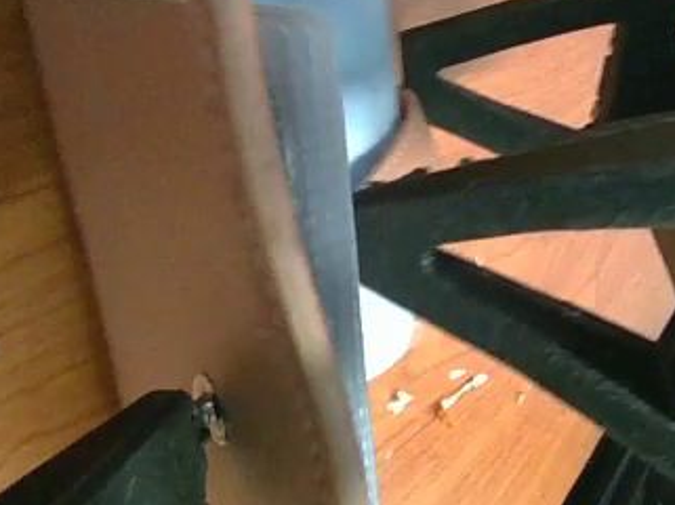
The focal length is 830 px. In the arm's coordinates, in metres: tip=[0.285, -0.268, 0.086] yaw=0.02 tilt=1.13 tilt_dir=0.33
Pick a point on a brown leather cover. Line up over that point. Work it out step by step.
Brown leather cover: pixel (146, 38)
Where the gripper would land: (136, 357)
Error right in the image: about -0.011 m
Error up in the image: about 0.046 m
Image right, in the arm's axes = (cos(yaw), sin(yaw)) = (cos(0.02), sin(0.02)) = (1.000, 0.020)
Image up, in the arm's axes = (-sin(yaw), cos(yaw)) = (-0.020, 1.000)
Move = error right * image right + error up * image up = -0.011 * (1.000, 0.020) + 0.046 * (-0.020, 1.000) = (-0.012, 0.046) m
Target = tip + move = (0.285, -0.268) + (-0.012, 0.046) = (0.273, -0.222) m
Distance to move = sqrt((-0.012)^2 + 0.046^2) = 0.048 m
Lined up before moving (within 0.02 m)? 0.048 >= 0.02, so no
